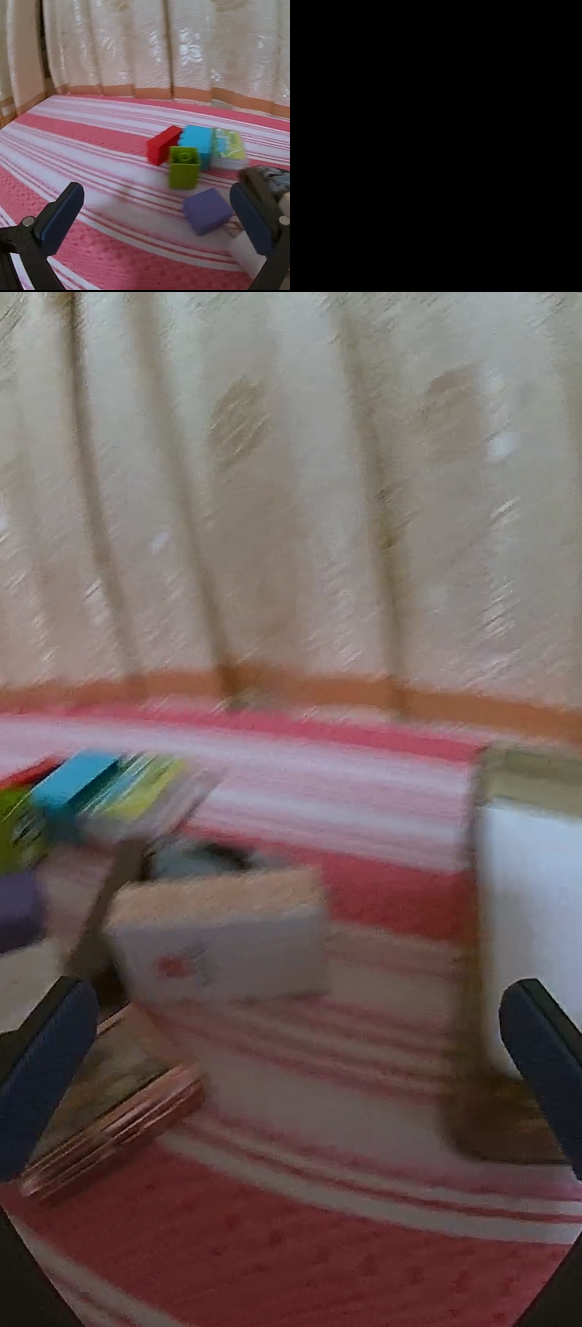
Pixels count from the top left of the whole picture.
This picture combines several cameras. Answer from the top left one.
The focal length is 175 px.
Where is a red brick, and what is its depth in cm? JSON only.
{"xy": [163, 144], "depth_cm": 21.9}
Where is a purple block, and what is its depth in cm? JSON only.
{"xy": [207, 210], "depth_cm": 15.2}
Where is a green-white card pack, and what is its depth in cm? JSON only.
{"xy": [229, 151], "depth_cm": 21.8}
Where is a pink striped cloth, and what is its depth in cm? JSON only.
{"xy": [75, 144], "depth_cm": 27.4}
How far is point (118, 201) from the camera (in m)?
0.183
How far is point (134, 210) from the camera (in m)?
0.174
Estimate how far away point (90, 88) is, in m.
0.461
